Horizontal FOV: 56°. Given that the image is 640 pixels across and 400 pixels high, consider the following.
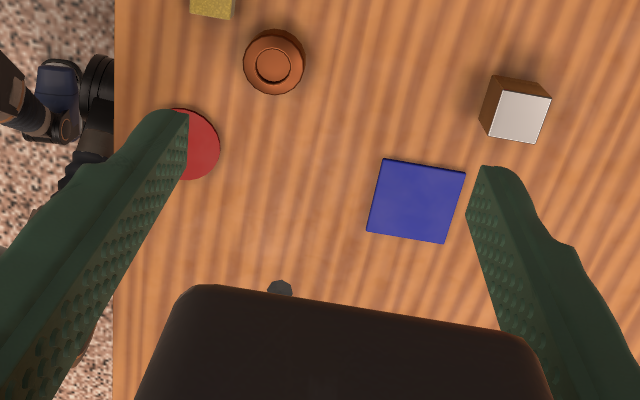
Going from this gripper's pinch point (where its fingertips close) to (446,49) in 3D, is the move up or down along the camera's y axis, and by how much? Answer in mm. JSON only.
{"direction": "up", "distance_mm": 126}

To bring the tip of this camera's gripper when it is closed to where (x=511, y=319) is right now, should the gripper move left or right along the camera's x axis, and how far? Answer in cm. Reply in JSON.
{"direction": "right", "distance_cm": 3.6}

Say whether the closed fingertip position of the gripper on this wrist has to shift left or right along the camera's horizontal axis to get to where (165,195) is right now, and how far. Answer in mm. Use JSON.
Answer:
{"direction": "left", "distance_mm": 41}

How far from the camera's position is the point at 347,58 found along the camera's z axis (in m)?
0.547

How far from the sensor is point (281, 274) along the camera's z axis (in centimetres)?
66.3

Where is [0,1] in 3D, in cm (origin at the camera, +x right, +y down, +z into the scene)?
(-70.0, -43.5, 130.6)

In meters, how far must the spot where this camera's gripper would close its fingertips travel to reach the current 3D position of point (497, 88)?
0.395

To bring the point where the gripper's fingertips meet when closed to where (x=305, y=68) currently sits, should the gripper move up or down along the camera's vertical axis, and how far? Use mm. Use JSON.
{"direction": "up", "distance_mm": 112}

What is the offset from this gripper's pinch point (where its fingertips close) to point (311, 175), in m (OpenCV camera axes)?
(-0.012, -0.015, 0.436)

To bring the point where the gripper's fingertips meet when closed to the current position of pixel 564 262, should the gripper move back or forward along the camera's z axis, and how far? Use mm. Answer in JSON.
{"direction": "back", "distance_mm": 43}

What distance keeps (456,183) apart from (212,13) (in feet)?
0.927

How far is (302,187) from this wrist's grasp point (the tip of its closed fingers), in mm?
443

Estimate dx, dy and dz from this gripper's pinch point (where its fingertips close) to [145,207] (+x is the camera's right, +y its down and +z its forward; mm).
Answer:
(-42, 11, -36)

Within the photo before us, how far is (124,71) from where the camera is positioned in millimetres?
562

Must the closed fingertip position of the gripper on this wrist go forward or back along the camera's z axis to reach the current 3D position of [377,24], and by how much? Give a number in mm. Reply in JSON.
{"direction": "forward", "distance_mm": 363}

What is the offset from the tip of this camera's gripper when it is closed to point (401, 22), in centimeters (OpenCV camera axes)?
(6.9, -14.8, 36.1)

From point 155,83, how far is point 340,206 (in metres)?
0.220

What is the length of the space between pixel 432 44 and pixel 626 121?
0.660ft

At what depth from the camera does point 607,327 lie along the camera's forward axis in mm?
108

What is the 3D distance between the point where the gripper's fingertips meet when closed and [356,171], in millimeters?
433
